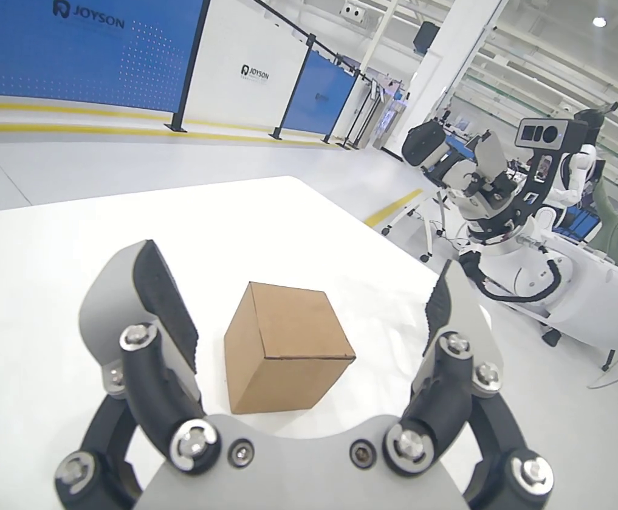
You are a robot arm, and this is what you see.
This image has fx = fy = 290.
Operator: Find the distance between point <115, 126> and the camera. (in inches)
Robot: The camera is 76.5 in from point <115, 126>.
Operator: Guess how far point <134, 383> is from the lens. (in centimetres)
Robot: Point <134, 383> sits about 6.4 cm away.
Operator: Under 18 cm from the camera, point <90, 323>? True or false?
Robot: true
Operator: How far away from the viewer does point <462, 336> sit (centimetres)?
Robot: It's 8.5 cm away.
